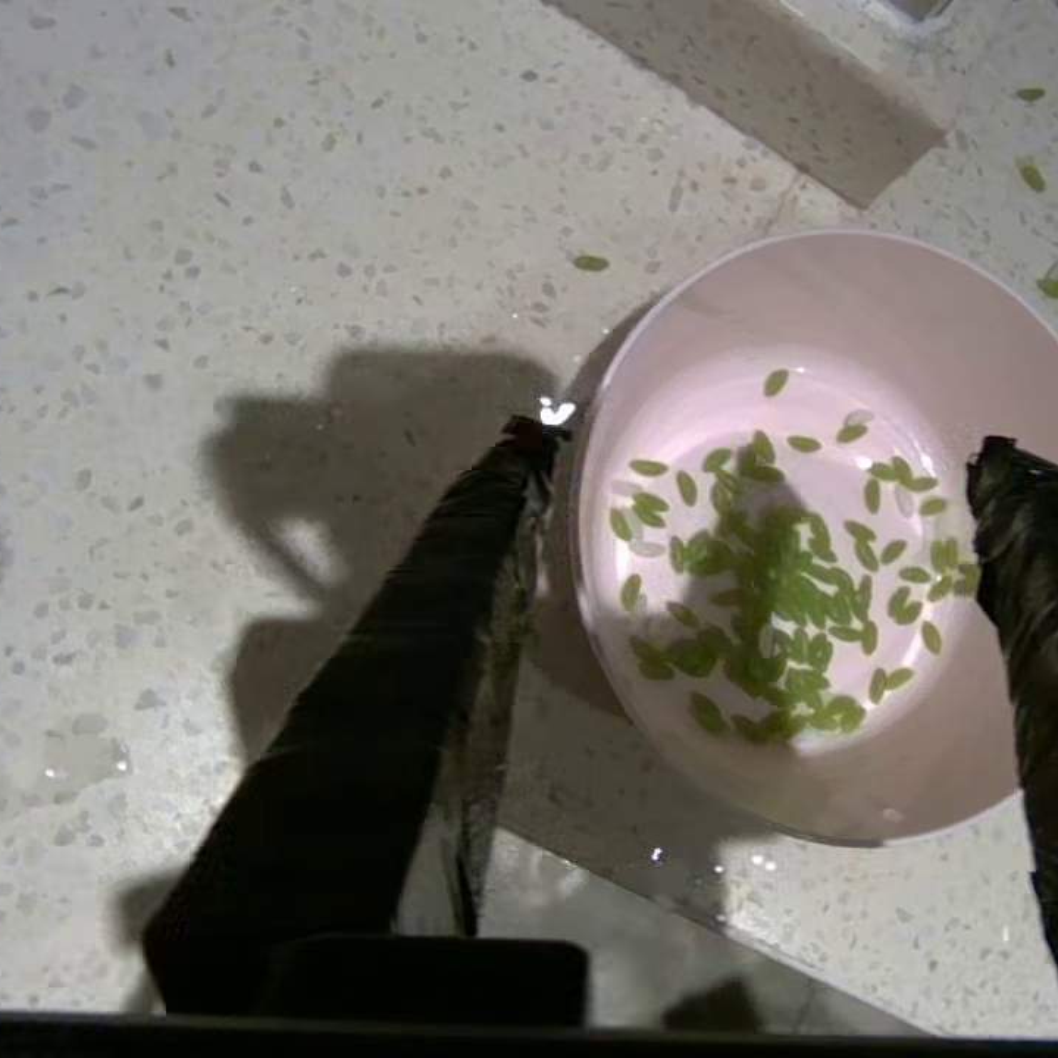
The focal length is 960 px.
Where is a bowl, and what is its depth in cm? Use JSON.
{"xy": [845, 343], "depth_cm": 23.2}
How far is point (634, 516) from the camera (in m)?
0.23
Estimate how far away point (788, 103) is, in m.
0.23
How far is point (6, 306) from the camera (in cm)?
19.4
